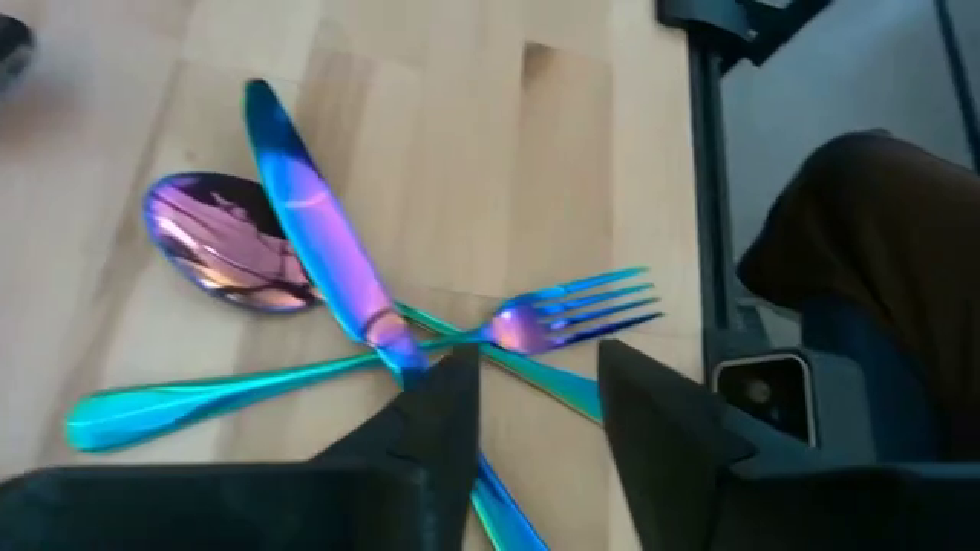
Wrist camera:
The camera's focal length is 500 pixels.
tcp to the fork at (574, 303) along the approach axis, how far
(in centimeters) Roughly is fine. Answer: 10 cm.
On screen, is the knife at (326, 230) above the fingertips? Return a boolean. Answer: True.
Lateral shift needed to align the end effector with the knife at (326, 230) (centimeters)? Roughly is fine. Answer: Left: 7 cm.
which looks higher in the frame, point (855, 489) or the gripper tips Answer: The gripper tips.
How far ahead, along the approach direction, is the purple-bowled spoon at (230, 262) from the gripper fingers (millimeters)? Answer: 62 mm.
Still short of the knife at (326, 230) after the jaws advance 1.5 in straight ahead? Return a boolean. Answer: True
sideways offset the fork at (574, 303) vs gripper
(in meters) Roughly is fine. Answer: Right: 0.02 m.
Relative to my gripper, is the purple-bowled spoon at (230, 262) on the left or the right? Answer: Left.
